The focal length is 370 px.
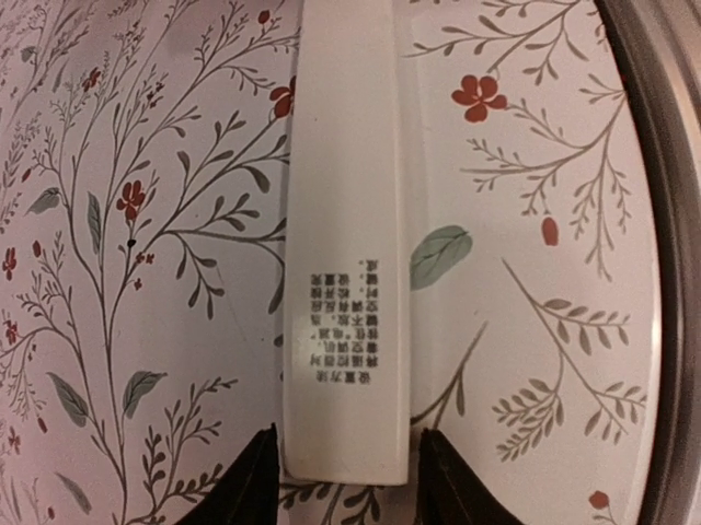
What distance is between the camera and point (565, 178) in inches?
3.96

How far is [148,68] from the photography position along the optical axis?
0.456ft

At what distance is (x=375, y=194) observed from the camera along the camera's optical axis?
94mm

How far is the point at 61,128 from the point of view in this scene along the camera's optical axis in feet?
0.478

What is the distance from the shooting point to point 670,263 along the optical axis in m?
0.092

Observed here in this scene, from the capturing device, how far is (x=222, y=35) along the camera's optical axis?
13.4cm

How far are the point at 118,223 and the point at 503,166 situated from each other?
139mm

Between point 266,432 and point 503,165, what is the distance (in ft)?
0.335

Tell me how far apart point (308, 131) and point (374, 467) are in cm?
9.5

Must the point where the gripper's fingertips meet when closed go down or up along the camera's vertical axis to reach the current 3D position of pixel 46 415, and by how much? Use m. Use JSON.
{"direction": "down", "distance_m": 0.019}

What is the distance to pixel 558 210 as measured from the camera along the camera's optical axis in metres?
0.100

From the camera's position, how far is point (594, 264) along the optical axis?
9.5cm

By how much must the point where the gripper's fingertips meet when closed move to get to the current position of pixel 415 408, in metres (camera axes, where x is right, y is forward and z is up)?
(0.019, 0.004, 0.010)

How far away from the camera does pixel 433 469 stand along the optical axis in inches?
2.98

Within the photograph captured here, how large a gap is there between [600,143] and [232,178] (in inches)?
4.88

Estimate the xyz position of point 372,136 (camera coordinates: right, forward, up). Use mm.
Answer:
(7, 99, 33)

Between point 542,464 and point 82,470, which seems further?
point 82,470

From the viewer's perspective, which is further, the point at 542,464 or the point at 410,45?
the point at 410,45

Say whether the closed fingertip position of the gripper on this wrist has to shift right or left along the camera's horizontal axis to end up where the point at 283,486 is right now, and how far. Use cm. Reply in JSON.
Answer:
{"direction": "left", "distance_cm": 2.0}

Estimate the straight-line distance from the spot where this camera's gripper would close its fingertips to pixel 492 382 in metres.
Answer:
0.043

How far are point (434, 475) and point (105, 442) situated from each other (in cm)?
12.3

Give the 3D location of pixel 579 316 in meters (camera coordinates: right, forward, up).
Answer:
(0.067, 0.093, -0.017)

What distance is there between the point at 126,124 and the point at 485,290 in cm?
15.4

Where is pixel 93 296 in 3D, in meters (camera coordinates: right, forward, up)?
(-0.100, 0.123, -0.015)

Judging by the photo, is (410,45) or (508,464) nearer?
(508,464)
